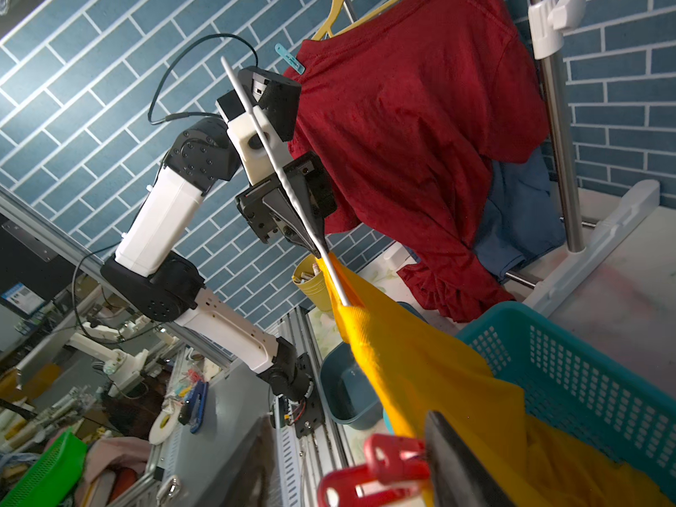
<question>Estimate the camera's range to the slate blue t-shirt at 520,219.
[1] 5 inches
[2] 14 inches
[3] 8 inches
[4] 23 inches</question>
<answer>4</answer>
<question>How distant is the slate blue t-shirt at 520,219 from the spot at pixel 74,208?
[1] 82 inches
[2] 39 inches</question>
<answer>2</answer>
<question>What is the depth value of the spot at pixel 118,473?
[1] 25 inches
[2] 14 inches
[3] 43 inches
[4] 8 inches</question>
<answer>3</answer>
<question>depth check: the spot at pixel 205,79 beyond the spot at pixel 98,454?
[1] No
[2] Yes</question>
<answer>1</answer>
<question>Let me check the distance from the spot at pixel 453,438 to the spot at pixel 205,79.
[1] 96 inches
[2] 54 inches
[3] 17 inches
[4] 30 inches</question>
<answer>4</answer>
